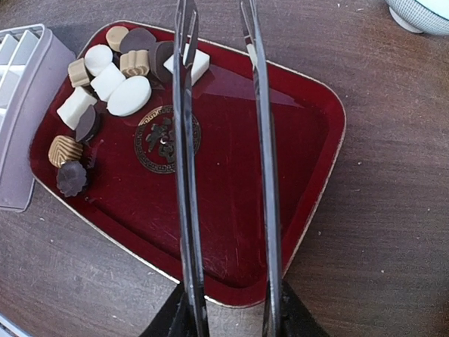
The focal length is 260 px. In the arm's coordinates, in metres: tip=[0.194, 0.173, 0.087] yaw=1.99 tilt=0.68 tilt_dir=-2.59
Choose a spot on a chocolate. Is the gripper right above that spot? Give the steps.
Chocolate: pixel (90, 121)
Where the gripper would land: (246, 261)
Offset right in the picture ~ -0.124 m
Offset up in the picture ~ 0.107 m
Picture right, in the arm's axes = (cos(yaw), sin(yaw)) = (cos(1.99), sin(1.99)) = (-0.407, 0.913)
Picture up, in the arm's axes = (-sin(yaw), cos(yaw)) = (-0.913, -0.407)
Move = offset right * picture right + offset up * picture up = -0.124 * (-0.407, 0.913) + 0.107 * (-0.913, -0.407) = (-0.047, -0.157) m
New position = tip + move = (0.194, 0.173) + (-0.047, -0.157) = (0.147, 0.016) m
Distance to move = sqrt((-0.047)**2 + (-0.157)**2) = 0.164 m
Lined up (within 0.02 m)? 0.164 >= 0.02, so no
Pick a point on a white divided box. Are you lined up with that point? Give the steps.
White divided box: pixel (23, 98)
Where the gripper would land: (246, 261)
Offset right in the picture ~ -0.186 m
Offset up in the picture ~ 0.123 m
Picture right, in the arm's axes = (cos(yaw), sin(yaw)) = (cos(1.99), sin(1.99)) = (-0.407, 0.913)
Picture up, in the arm's axes = (-sin(yaw), cos(yaw)) = (-0.913, -0.407)
Move = offset right * picture right + offset up * picture up = -0.186 * (-0.407, 0.913) + 0.123 * (-0.913, -0.407) = (-0.037, -0.220) m
New position = tip + move = (0.194, 0.173) + (-0.037, -0.220) = (0.157, -0.047) m
Distance to move = sqrt((-0.037)**2 + (-0.220)**2) = 0.223 m
Lined up (within 0.02 m)? 0.223 >= 0.02, so no
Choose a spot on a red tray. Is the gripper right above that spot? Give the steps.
Red tray: pixel (128, 200)
Where the gripper would land: (246, 261)
Offset right in the picture ~ -0.089 m
Offset up in the picture ~ 0.044 m
Picture right, in the arm's axes = (cos(yaw), sin(yaw)) = (cos(1.99), sin(1.99)) = (-0.407, 0.913)
Picture up, in the arm's axes = (-sin(yaw), cos(yaw)) = (-0.913, -0.407)
Move = offset right * picture right + offset up * picture up = -0.089 * (-0.407, 0.913) + 0.044 * (-0.913, -0.407) = (-0.004, -0.099) m
New position = tip + move = (0.194, 0.173) + (-0.004, -0.099) = (0.190, 0.074) m
Distance to move = sqrt((-0.004)**2 + (-0.099)**2) = 0.099 m
Lined up (within 0.02 m)? 0.099 >= 0.02, so no
